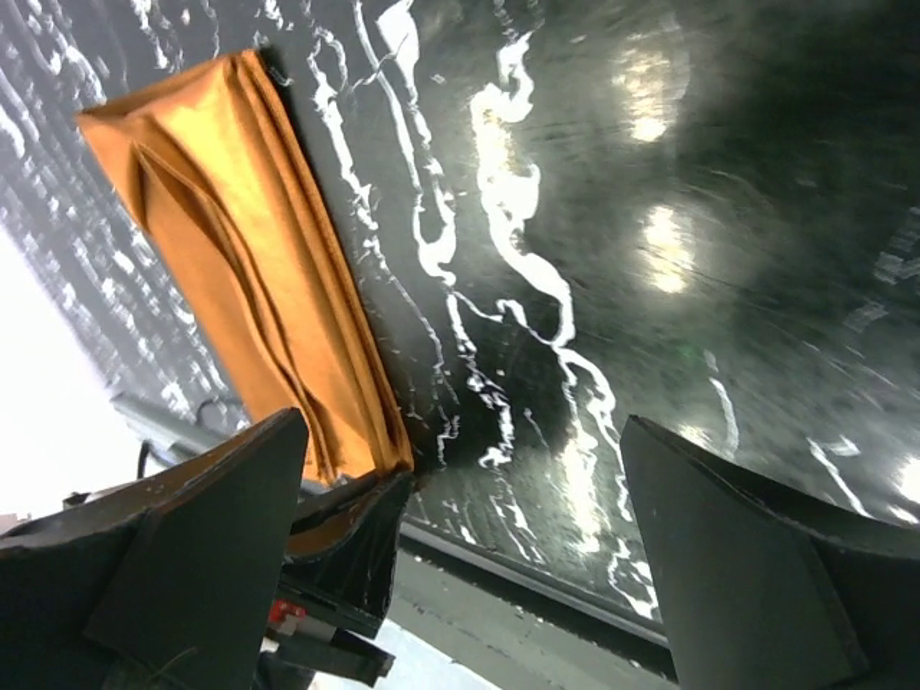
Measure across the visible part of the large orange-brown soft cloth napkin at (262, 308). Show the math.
True span ≈ 24.3 cm
Edge pixels: (166, 81), (334, 477)
Apparent span = √((334 − 166)² + (477 − 81)²) = 430 px
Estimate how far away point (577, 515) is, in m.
0.25
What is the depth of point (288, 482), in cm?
13.5
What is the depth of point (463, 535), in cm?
32.8
